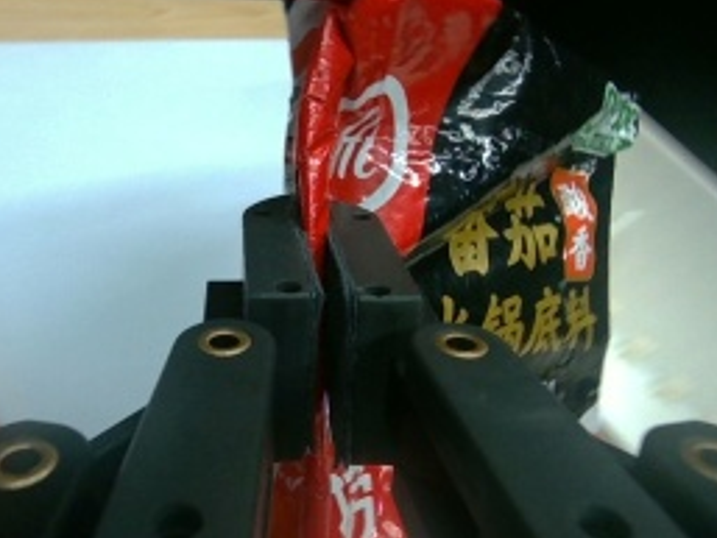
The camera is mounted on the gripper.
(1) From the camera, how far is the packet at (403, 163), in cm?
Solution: 13.5 cm
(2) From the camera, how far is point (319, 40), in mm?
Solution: 108 mm
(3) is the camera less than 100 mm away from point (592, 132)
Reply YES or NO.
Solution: NO
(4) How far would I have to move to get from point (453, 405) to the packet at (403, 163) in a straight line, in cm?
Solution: 7.6 cm
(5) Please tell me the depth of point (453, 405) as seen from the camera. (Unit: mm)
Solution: 68 mm
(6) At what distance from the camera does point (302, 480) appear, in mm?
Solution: 99 mm
